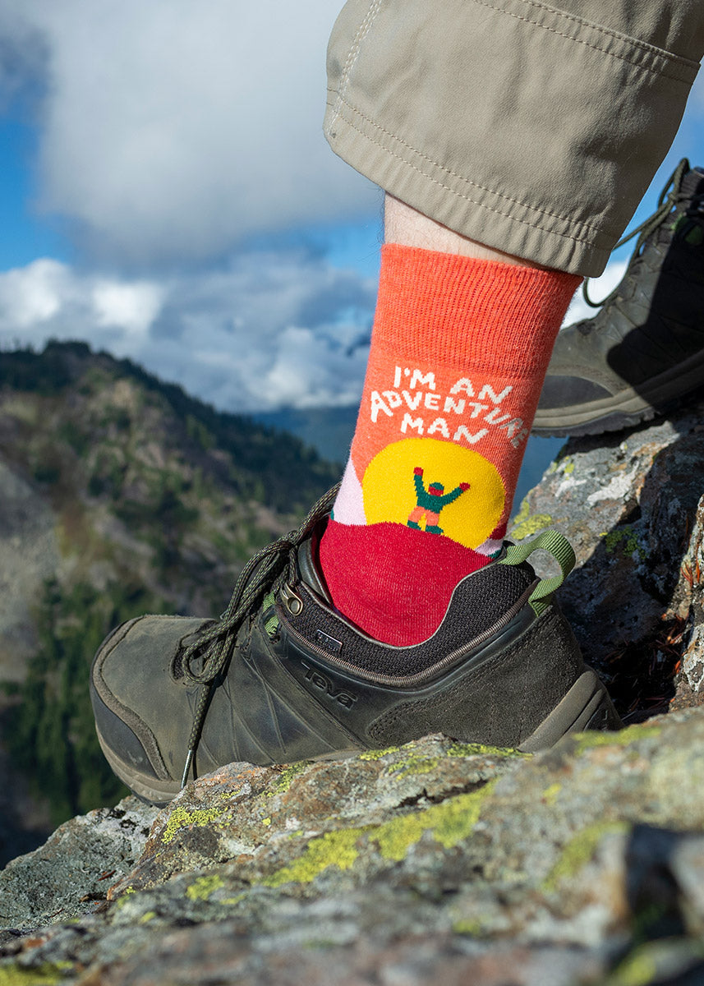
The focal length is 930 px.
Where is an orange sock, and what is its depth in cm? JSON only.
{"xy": [439, 433], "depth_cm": 51.9}
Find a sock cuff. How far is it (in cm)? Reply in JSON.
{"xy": [471, 309], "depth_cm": 49.7}
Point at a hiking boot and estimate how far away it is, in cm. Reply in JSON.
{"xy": [339, 671], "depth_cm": 54.3}
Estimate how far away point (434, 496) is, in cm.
53.5
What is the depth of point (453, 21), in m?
0.448
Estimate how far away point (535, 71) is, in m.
0.446
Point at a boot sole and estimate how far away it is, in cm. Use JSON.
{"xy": [549, 730], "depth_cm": 51.5}
